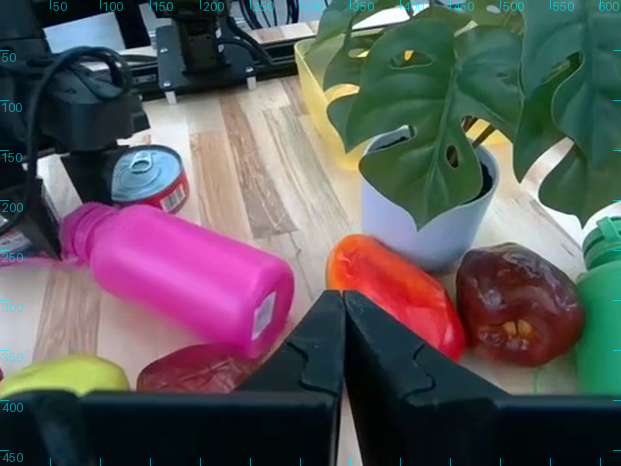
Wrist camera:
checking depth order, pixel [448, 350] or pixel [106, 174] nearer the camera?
Should be pixel [448, 350].
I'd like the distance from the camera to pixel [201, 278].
The depth is 262 millimeters.
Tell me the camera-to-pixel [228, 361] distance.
It's about 235 millimeters away.
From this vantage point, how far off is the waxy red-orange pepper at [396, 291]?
Roughly 272 millimeters.
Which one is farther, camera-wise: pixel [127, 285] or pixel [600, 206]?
Pixel [127, 285] is more distant.
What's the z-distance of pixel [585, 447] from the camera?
The camera is 36 millimeters from pixel [585, 447].
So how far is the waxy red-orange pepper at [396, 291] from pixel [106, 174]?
Straight line: 253 millimeters.
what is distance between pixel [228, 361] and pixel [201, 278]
56 millimeters or so.
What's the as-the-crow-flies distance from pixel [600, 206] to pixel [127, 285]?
Somewhere around 279 millimeters.
